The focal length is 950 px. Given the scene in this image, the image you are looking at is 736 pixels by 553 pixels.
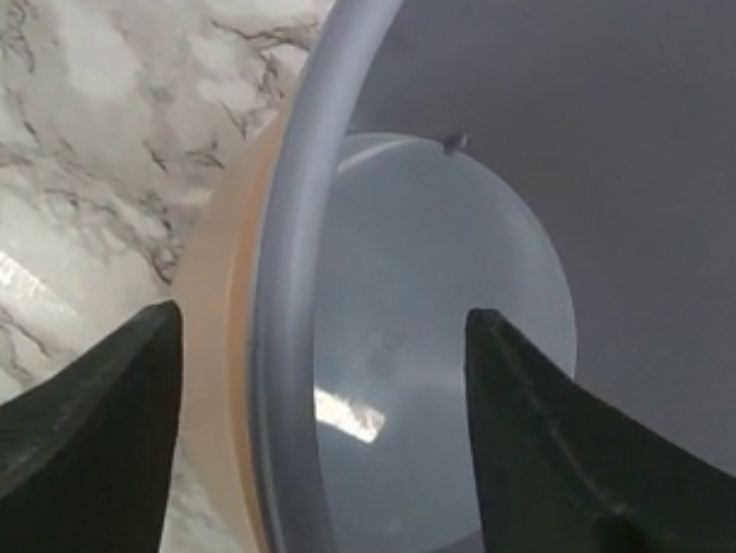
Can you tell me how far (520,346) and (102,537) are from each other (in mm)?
56

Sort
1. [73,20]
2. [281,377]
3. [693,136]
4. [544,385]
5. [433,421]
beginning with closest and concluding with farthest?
[544,385]
[281,377]
[693,136]
[73,20]
[433,421]

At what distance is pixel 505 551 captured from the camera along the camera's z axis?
0.360 feet

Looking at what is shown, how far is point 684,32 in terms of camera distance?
284 millimetres

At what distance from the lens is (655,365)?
40.0 centimetres

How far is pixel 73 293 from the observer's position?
0.40 meters

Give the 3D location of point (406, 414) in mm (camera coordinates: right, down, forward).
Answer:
(18, 63, 446)

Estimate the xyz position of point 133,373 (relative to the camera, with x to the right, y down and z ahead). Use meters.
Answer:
(-0.029, 0.012, 0.116)

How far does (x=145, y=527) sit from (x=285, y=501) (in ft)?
0.10

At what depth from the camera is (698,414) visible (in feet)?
1.22

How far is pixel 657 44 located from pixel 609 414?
0.22 meters

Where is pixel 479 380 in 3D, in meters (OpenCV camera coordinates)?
(0.015, 0.014, 0.128)

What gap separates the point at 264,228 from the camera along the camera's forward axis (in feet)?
0.50

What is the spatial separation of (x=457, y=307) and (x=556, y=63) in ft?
0.52

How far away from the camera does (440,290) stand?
1.493 ft

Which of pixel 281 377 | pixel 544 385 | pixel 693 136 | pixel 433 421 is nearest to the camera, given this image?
pixel 544 385

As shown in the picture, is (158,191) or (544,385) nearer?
(544,385)

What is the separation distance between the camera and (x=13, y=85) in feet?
1.30

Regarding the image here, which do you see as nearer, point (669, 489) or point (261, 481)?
point (669, 489)

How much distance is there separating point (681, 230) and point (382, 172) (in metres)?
0.15

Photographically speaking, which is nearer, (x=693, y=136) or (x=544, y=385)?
(x=544, y=385)

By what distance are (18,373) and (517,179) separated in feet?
0.78

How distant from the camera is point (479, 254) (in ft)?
1.51
